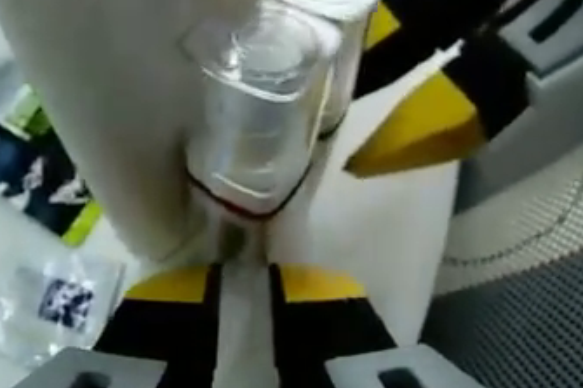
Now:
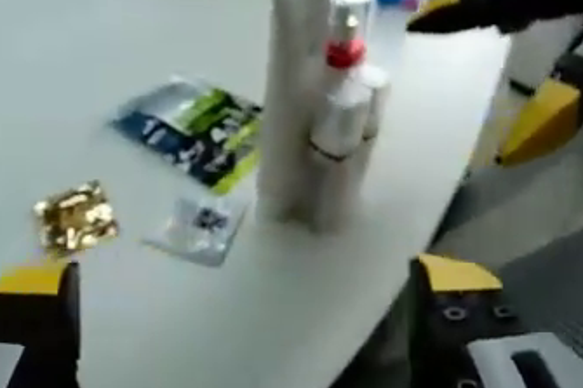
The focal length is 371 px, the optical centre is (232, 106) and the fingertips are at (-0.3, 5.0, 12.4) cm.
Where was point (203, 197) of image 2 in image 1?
[51, 257]
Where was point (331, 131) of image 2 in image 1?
[227, 158]
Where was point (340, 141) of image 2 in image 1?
[251, 175]
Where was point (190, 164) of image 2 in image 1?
[29, 195]
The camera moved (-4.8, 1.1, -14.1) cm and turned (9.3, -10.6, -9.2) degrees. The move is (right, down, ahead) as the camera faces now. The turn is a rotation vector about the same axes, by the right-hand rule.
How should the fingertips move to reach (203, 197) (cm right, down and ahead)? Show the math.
Same point in image 1: (51, 257)
Lens distortion: too large to triangulate
Depth by eye ≈ 29.6 cm
Right of the camera ≈ -2.4 cm
Down from the camera ≈ 7.4 cm
Offset = (right, down, depth) - fingertips = (-2.4, 7.4, 29.6) - (-0.3, 5.0, 12.4) = (-2.1, 2.4, 17.2) cm
Would closing now pinch that exact spot? no
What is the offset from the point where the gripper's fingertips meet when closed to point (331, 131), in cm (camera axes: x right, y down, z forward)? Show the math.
Same point in image 1: (227, 158)
Lens distortion: small
Without the rotation = (227, 158) rotated by (-9.3, 10.6, 9.2) degrees = (283, 227)
Disparity in y = 227 - 131 = 96 px
Pixels from centre = 227 - 106 = 121 px
Depth = (focal length * move down - pixels from centre * move ahead) / disparity = (371 * 1.1 - 121 * (-14.1)) / 96 = (408.1 - (-1706.1)) / 96 = 2114.2 / 96 = 22.0 cm
Right of the camera = (x - centre x) * depth / focal length = (331 - 232) * 22.0 / 371 = 5.9 cm
Down from the camera = (y - centre y) * depth / focal length = (131 - 106) * 22.0 / 371 = 1.5 cm
Offset = (right, down, depth) - fingertips = (5.9, 1.5, 22.0) - (-0.3, 5.0, 12.4) = (6.2, -3.5, 9.6) cm
Would closing now pinch that exact spot? no
